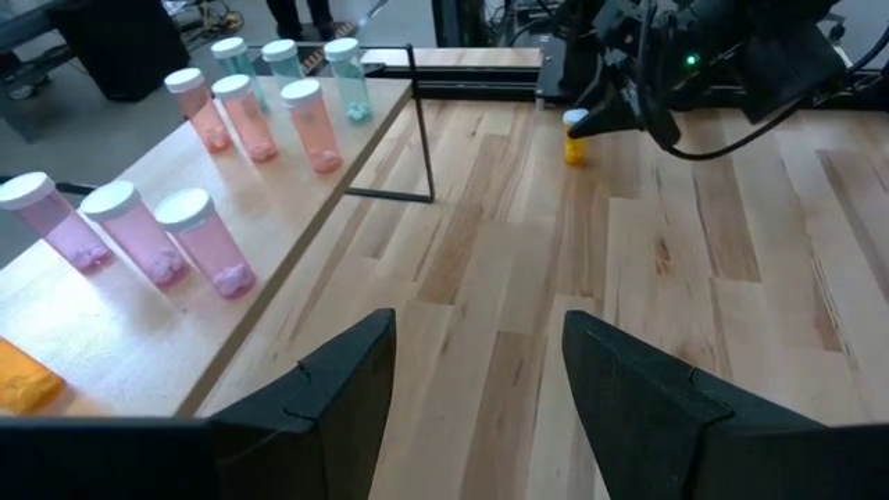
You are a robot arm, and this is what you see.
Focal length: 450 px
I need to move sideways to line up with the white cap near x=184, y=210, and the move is 13.5 cm left.
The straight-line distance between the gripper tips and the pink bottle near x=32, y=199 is 27.5 cm.
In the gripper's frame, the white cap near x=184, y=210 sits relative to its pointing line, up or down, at 0.2 cm up.
